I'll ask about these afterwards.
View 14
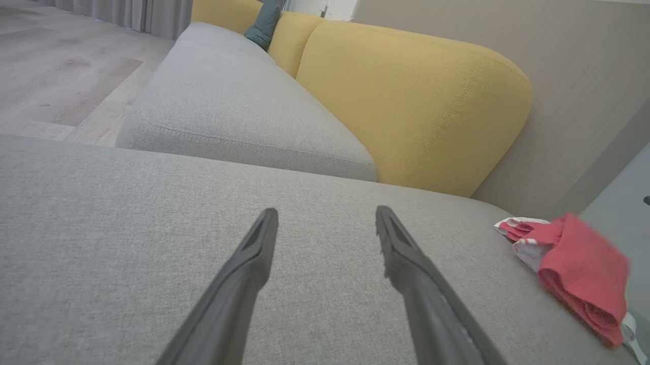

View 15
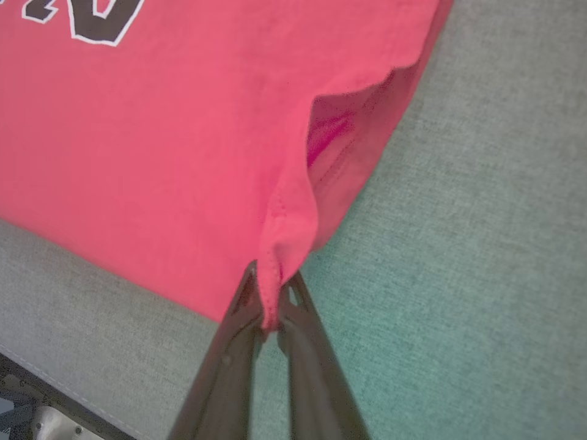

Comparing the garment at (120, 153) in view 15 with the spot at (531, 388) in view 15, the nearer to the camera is the spot at (531, 388) in view 15.
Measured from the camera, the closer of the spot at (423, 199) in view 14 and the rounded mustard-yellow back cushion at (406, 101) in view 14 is the spot at (423, 199) in view 14.
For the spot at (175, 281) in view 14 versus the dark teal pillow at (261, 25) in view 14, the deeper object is the dark teal pillow at (261, 25) in view 14.
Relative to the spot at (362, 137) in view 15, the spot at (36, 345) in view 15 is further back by 1.0 inches.
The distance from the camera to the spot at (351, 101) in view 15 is 4.9 inches.
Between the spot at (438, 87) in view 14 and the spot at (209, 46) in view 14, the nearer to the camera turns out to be the spot at (438, 87) in view 14.
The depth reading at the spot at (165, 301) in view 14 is 5.6 inches.
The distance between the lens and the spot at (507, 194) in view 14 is 27.5 inches.
